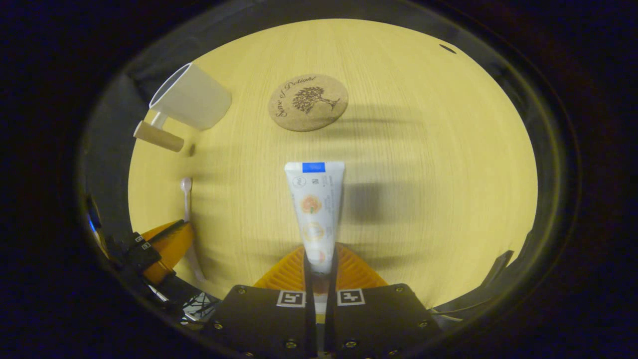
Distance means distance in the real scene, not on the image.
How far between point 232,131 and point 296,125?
9.0 cm

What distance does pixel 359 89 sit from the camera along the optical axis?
153 mm

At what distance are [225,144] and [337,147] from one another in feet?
0.459

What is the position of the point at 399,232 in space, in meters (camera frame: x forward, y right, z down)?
(0.134, 0.077, 0.053)

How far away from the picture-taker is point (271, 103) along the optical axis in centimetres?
16.4

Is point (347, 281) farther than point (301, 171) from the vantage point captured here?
No

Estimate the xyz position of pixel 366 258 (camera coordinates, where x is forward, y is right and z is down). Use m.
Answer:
(0.136, 0.046, 0.083)

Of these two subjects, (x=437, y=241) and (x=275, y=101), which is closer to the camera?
(x=437, y=241)

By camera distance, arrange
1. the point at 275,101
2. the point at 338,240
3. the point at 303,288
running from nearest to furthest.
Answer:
the point at 303,288
the point at 338,240
the point at 275,101

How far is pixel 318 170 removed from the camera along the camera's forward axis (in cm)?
12.7

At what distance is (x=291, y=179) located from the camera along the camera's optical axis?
0.125m

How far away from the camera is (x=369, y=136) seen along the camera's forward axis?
0.482 feet

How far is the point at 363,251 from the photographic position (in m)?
0.138

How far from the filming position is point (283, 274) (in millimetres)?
94

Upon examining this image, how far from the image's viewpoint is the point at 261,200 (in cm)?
15.7

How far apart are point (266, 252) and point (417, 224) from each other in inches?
6.31

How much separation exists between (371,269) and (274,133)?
0.173 metres
